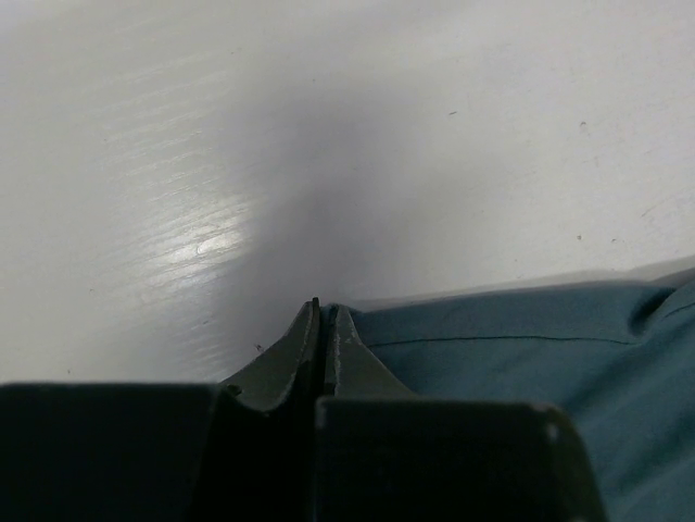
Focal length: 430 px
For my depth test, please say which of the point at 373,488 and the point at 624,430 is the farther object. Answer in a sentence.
Measured from the camera, the farther of the point at 373,488 and the point at 624,430 is the point at 624,430.
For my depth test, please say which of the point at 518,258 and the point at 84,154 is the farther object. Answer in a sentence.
Measured from the camera, the farther of the point at 518,258 and the point at 84,154 is the point at 518,258.
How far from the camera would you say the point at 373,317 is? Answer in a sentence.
In camera coordinates, the point at 373,317 has a depth of 16.2 centimeters.
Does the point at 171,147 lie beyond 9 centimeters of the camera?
yes
